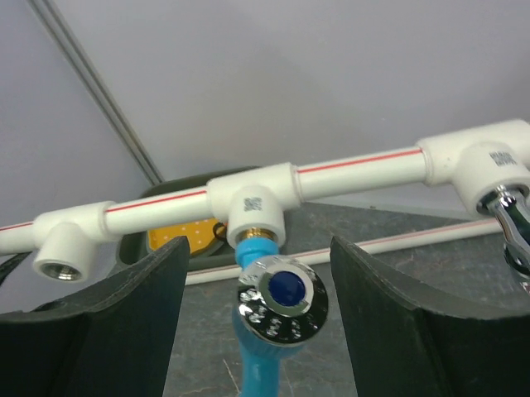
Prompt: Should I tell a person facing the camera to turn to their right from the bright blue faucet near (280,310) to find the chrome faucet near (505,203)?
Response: no

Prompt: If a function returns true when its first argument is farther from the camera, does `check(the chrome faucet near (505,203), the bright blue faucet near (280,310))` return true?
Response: yes

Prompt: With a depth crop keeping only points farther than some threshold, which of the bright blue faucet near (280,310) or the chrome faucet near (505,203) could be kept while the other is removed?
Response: the chrome faucet

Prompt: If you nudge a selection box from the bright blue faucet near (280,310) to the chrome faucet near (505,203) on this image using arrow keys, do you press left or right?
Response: right

